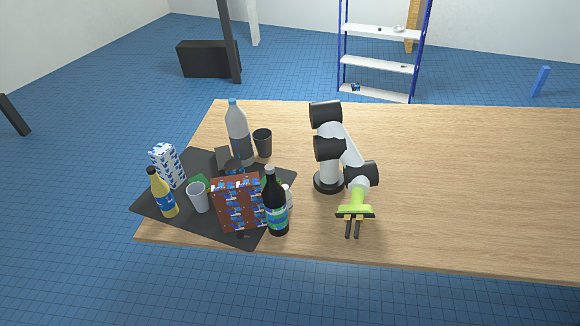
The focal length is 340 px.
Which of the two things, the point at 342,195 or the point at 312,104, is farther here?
the point at 342,195

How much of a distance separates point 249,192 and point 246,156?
1.191ft

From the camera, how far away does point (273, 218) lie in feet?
3.686

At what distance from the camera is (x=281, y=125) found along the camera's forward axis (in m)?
1.678

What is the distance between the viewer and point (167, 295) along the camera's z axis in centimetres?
179.3

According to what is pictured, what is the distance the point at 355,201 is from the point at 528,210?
626 millimetres

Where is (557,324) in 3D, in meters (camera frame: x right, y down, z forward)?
(1.222, 0.739, 1.553)

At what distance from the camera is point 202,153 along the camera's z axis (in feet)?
5.105

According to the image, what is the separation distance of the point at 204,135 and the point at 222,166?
0.988 ft

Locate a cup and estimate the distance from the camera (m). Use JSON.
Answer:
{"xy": [263, 144], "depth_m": 1.438}

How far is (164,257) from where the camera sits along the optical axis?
196.9cm

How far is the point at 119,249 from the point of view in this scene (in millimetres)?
2032

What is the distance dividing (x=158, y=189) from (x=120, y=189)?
143.4 cm

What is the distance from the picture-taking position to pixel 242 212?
115.6 centimetres

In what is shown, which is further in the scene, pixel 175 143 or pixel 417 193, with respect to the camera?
pixel 175 143

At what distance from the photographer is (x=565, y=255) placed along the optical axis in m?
1.060

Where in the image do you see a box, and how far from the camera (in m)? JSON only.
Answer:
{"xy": [238, 201], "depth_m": 1.117}

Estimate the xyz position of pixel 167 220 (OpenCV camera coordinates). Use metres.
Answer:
(-0.460, 0.216, 1.279)

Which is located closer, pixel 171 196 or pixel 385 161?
pixel 171 196
